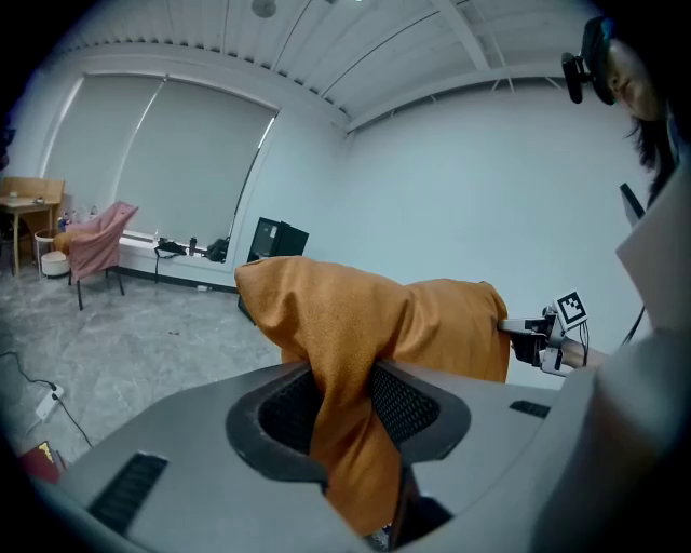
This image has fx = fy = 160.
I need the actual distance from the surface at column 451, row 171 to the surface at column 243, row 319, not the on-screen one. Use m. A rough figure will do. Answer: 2.26
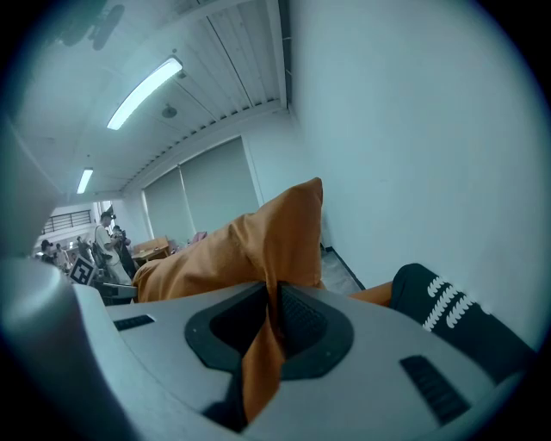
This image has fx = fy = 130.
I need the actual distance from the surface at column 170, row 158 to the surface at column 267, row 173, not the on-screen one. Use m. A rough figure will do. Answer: 2.39
